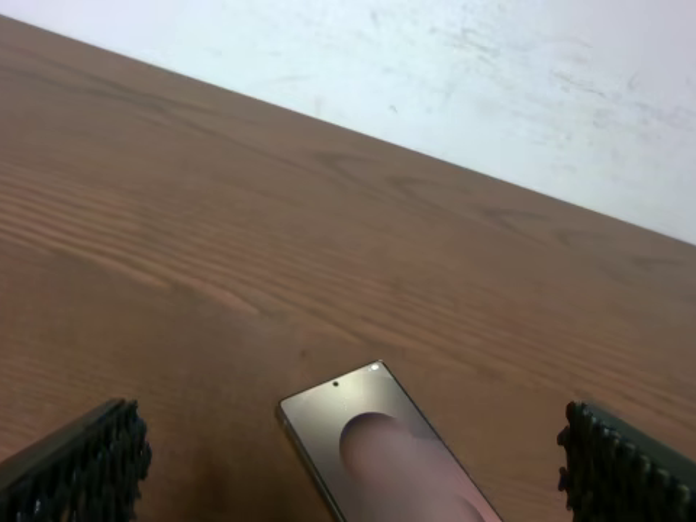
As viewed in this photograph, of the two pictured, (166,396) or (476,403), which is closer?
(166,396)

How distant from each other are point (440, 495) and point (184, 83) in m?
0.515

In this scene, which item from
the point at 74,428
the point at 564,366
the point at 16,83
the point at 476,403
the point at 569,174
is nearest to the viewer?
the point at 74,428

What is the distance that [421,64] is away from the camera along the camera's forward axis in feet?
1.757

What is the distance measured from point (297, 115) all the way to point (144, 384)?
1.352 feet

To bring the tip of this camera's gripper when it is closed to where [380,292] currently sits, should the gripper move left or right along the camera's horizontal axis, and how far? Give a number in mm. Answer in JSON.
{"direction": "right", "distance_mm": 24}

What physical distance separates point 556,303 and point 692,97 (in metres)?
0.330

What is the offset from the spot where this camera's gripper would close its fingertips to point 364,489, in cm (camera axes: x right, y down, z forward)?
(0.6, 8.3, 14.4)

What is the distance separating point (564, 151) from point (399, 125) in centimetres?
21.2

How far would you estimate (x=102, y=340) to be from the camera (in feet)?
0.888

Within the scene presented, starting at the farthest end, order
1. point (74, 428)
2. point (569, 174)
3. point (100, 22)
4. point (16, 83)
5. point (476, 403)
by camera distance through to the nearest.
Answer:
point (569, 174)
point (100, 22)
point (16, 83)
point (476, 403)
point (74, 428)

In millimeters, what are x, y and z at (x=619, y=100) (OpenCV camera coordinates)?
(322, -189, 542)

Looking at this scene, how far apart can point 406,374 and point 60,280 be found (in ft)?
0.740

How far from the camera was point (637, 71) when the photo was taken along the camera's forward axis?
52.1 centimetres

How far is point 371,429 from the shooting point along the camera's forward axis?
0.866 feet

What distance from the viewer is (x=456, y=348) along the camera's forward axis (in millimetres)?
346

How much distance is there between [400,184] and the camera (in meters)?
0.521

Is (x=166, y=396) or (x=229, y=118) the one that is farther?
(x=229, y=118)

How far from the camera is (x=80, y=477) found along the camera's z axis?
0.254ft

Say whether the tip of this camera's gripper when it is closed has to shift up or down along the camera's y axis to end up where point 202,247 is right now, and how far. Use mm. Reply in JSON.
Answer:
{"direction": "up", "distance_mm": 44}

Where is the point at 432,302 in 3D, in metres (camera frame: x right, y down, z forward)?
(0.069, 0.034, 0.381)

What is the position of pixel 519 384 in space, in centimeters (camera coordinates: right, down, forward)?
(12.5, 9.0, 33.6)

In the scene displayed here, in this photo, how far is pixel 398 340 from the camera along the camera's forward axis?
0.336m

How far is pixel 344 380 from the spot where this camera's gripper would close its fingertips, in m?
0.192

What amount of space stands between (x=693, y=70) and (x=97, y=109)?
640 mm

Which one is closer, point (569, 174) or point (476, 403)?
point (476, 403)

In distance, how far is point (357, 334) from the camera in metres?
0.330
